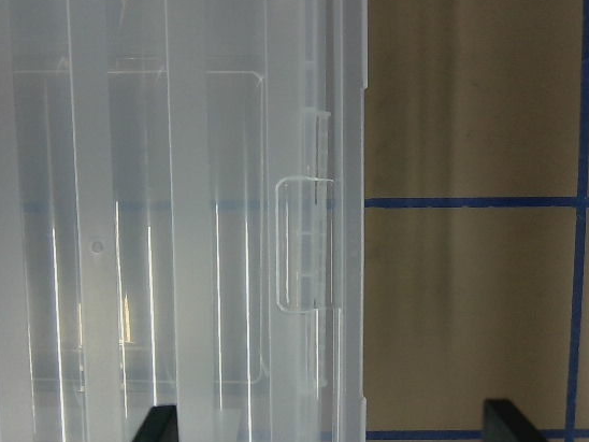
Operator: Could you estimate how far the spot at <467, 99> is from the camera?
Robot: About 48.7 cm
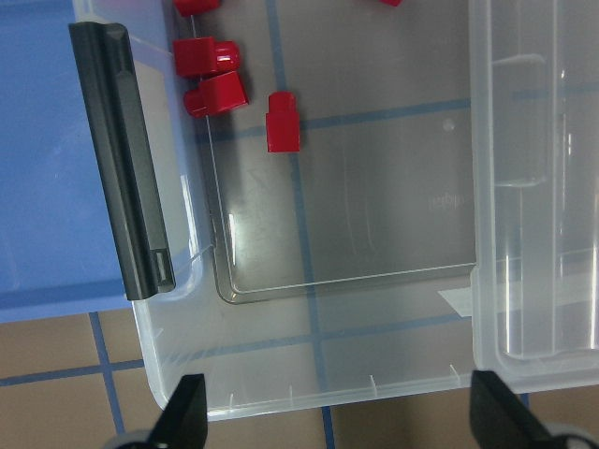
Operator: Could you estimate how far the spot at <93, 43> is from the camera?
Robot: About 26.0 cm
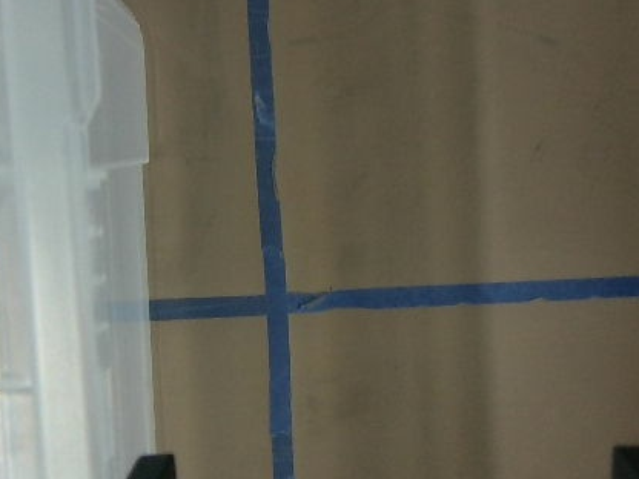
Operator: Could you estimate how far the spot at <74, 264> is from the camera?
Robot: About 17.4 cm
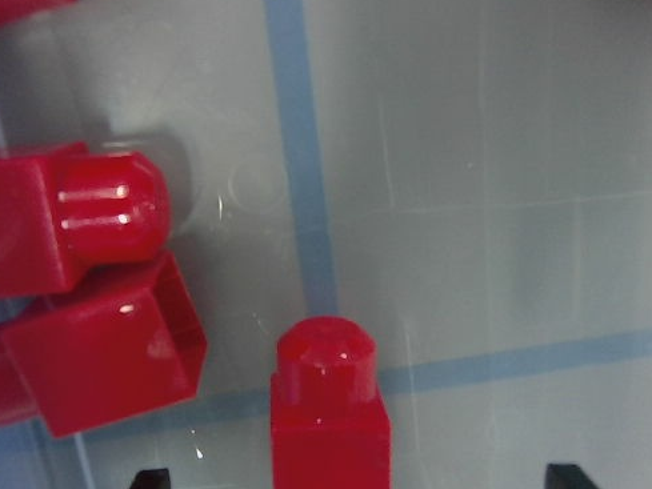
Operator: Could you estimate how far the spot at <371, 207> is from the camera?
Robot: About 17.6 cm
